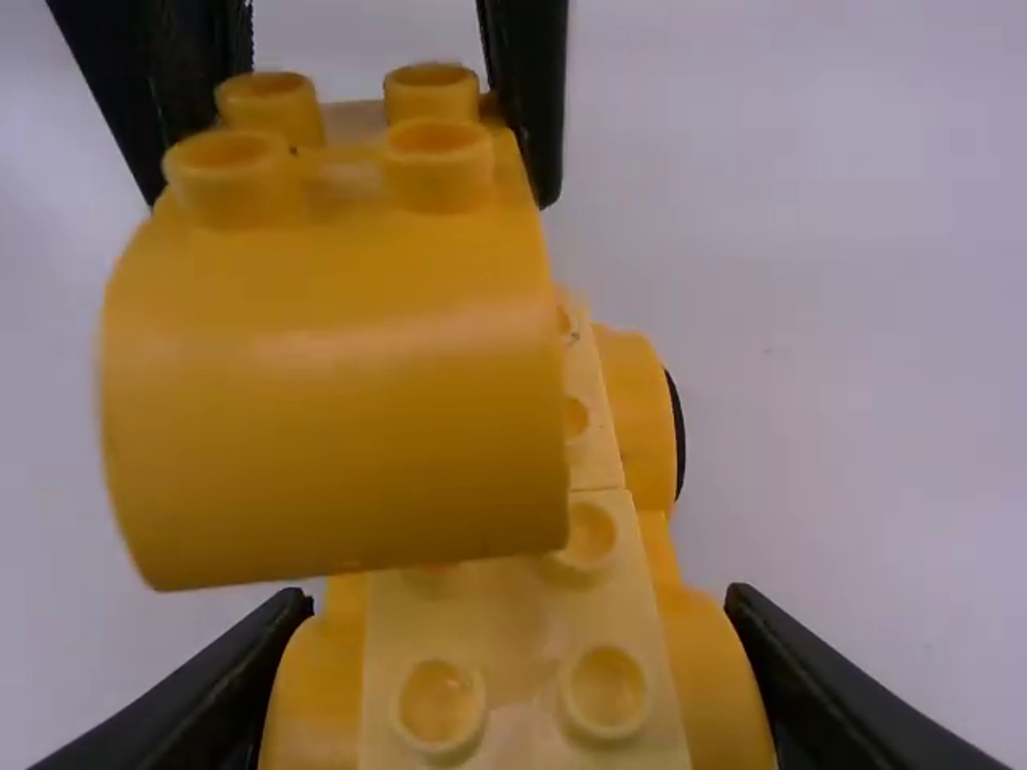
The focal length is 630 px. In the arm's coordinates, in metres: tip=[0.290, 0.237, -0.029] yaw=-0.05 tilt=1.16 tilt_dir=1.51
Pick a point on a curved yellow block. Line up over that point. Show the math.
Curved yellow block: at (633, 369)
Where the gripper would land: (520, 623)
Gap right in the picture ≈ 0.018 m
Gap up in the picture ≈ 0.030 m
Picture right, in the arm's axes = (cos(yaw), sin(yaw)) = (cos(-0.05), sin(-0.05)) = (0.999, -0.050)
Picture up, in the arm's axes = (-sin(yaw), cos(yaw)) = (0.050, 0.999)
Move = gap right * picture right + gap up * picture up = 0.018 * (0.999, -0.050) + 0.030 * (0.050, 0.999) = (0.019, 0.029) m
New position = tip + move = (0.290, 0.237) + (0.019, 0.029) = (0.309, 0.266) m
Distance to move = sqrt(0.019^2 + 0.029^2) = 0.035 m
Lined up to begin with (within 0.02 m)? 0.035 >= 0.02, so no
